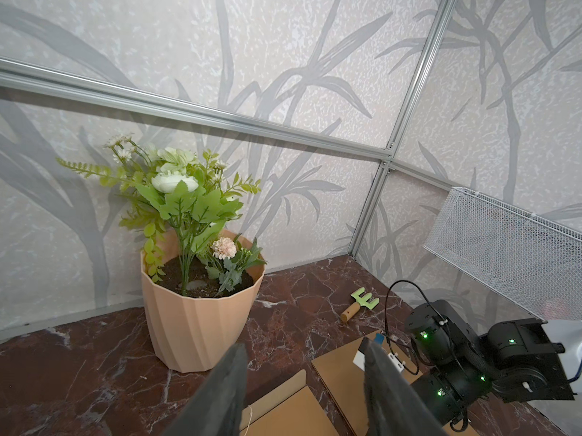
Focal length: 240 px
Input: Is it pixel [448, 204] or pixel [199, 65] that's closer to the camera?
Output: Pixel [199, 65]
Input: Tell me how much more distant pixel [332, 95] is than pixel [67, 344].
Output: 20.6 centimeters
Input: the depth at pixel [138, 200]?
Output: 36.9 centimeters
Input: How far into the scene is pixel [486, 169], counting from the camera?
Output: 66.0 centimeters
